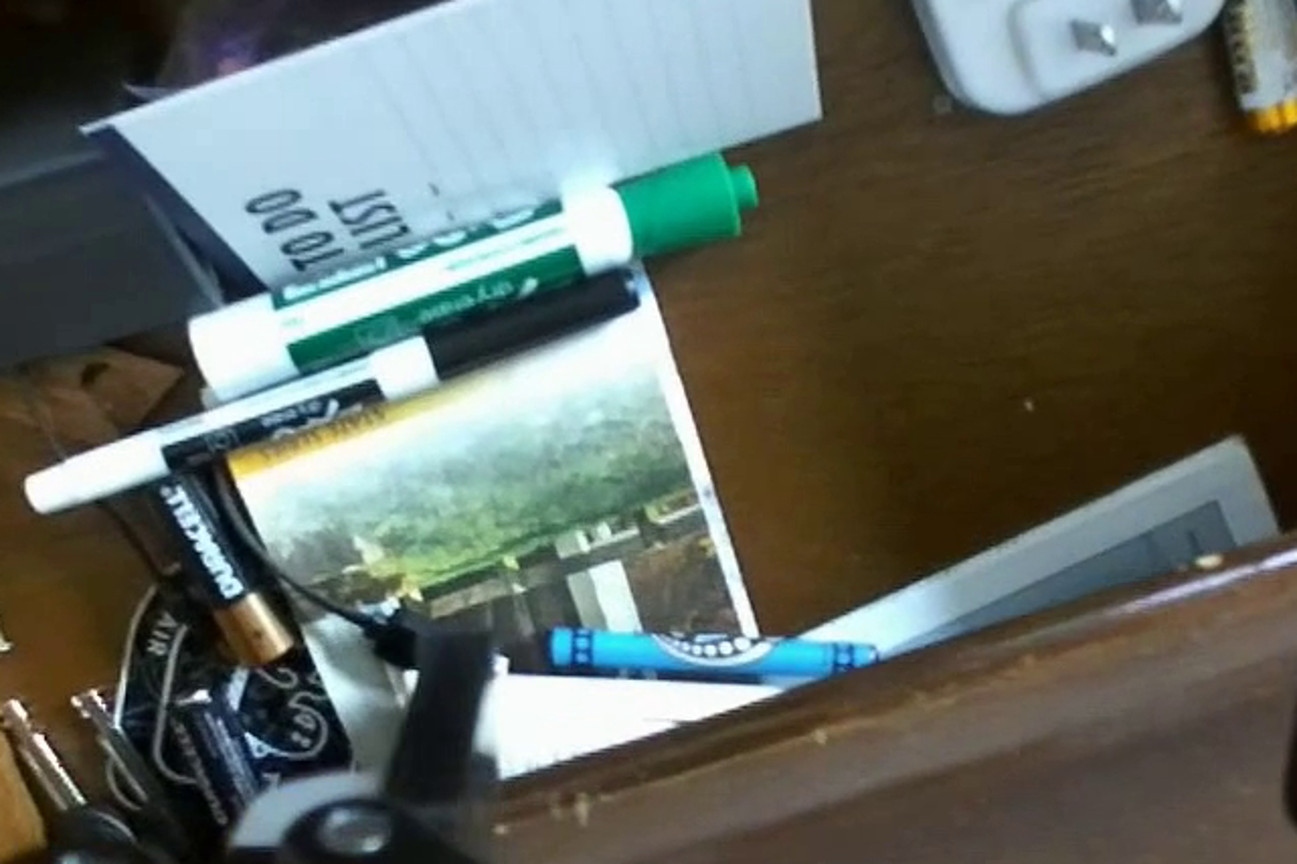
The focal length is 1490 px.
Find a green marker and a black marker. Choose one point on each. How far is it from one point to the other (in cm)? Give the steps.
Green marker: at (363, 306), depth ≈ 30.4 cm
Black marker: at (506, 332), depth ≈ 31.3 cm
Offset in the image plane ≈ 2.9 cm
Depth offset = 31.3 − 30.4 = 0.9 cm
Total distance = √(offset in the image plane² + depth offset²) = √(2.9² + 0.9²) = 3.0 cm
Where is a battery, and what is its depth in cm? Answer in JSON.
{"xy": [1261, 23], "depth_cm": 30.4}
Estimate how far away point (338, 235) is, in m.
0.30
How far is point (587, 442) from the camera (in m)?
0.33
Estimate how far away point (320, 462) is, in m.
0.33
